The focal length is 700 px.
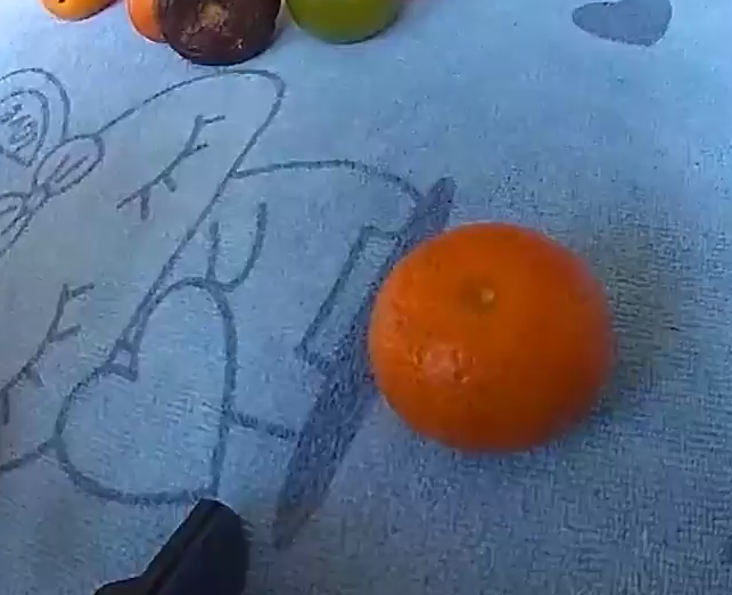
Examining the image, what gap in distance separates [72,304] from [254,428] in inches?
2.62

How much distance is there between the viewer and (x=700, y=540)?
0.328 ft

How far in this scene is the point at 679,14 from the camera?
19.3cm

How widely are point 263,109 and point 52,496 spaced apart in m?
0.12

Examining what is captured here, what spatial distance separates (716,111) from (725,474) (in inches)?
4.00

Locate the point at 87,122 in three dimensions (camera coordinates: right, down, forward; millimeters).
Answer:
(-97, -58, 220)

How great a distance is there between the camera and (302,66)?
0.21 metres

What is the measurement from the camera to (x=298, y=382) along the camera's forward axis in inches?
5.44

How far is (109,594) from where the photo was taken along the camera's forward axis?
85 millimetres

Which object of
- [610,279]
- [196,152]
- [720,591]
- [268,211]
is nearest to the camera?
[720,591]

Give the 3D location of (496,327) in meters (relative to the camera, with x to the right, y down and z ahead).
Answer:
(0.019, 0.004, 0.101)

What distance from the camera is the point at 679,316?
5.00 inches

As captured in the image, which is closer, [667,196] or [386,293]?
[386,293]

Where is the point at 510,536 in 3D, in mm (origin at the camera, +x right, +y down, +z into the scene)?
(23, 39, 109)

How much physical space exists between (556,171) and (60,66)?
0.20m

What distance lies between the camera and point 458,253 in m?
0.11

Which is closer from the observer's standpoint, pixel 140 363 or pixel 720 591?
pixel 720 591

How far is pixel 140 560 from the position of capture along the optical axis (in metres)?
0.12

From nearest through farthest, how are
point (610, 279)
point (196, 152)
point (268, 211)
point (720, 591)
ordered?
point (720, 591) < point (610, 279) < point (268, 211) < point (196, 152)

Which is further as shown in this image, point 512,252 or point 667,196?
point 667,196

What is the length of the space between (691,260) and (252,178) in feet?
0.36

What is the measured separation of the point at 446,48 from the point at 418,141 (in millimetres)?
44

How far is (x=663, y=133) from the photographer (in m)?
0.16
